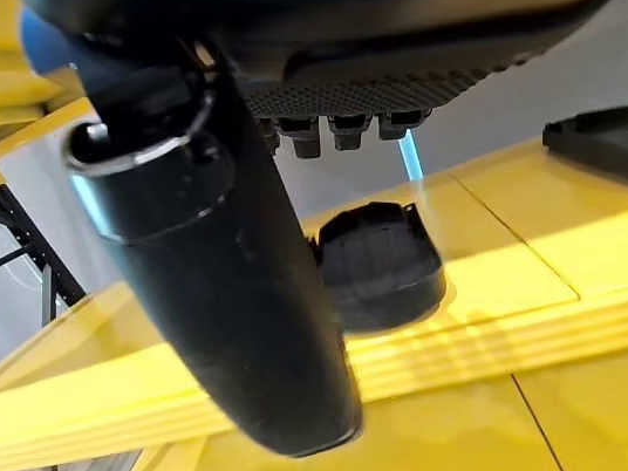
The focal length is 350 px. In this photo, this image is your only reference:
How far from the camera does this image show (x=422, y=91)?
76 mm

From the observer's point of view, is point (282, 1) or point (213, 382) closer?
point (282, 1)

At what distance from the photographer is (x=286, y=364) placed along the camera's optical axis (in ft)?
0.218

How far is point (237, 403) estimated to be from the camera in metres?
0.070

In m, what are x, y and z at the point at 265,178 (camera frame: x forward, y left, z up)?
(0.060, 0.008, 0.010)

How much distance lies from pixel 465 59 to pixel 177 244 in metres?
0.057

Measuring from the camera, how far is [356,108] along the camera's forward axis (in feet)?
0.279

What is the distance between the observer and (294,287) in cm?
6.4

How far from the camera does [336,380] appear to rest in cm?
7.3

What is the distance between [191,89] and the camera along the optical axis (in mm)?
52

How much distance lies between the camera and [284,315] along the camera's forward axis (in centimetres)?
6.3

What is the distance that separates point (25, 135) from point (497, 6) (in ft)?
2.751

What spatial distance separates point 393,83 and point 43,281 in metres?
0.943

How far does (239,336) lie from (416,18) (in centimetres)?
5.7

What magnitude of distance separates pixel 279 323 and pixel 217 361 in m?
0.013

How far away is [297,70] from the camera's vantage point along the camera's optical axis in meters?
0.061

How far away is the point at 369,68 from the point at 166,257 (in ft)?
0.154

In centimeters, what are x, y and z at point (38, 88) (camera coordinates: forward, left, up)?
(53.2, 41.1, 22.0)

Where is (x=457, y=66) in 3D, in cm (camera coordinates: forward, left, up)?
(6.4, -2.6, 3.0)
